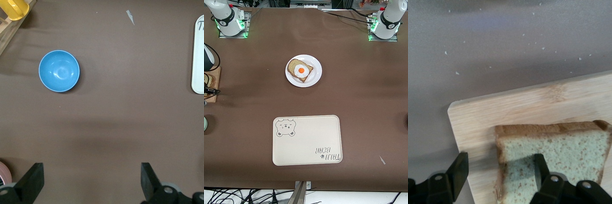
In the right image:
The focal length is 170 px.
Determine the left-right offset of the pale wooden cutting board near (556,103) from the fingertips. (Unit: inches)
2 in to the right.
